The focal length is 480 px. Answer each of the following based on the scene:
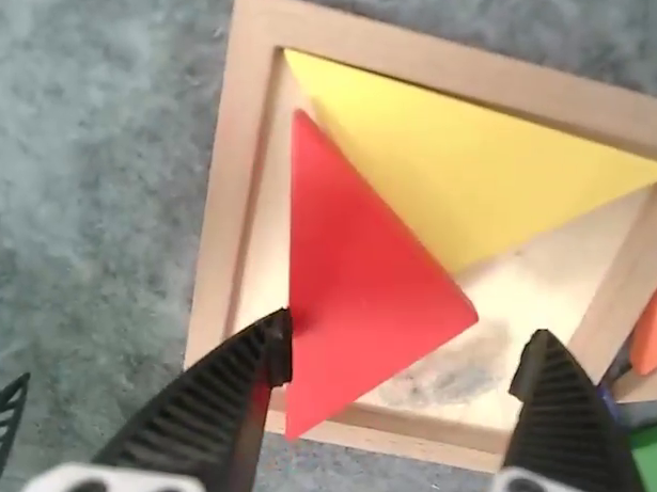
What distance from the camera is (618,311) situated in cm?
13.5

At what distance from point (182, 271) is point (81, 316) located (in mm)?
38

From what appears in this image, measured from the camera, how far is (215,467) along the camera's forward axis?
7.8 centimetres

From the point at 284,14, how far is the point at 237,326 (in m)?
0.09

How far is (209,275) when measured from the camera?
0.427ft

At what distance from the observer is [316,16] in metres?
0.10

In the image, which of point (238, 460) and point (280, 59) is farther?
point (280, 59)

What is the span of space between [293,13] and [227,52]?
1.7 cm

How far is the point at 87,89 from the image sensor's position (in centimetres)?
12.2

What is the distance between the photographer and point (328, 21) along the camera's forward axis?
104mm

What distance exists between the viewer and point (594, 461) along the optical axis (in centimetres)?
7.9

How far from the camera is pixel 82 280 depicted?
0.14m

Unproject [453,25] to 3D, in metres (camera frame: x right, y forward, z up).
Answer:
(0.029, 0.113, 0.051)

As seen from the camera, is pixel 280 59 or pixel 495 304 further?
pixel 495 304

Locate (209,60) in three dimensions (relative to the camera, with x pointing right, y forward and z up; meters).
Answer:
(-0.029, 0.117, 0.045)

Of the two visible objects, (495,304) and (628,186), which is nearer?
(628,186)

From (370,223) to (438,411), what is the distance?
3.24 inches

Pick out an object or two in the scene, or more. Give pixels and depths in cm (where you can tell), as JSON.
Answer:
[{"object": "red triangle", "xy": [358, 302]}, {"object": "yellow triangle", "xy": [465, 174], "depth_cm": 11.4}, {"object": "square wooden tray", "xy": [224, 206], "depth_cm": 12.2}]
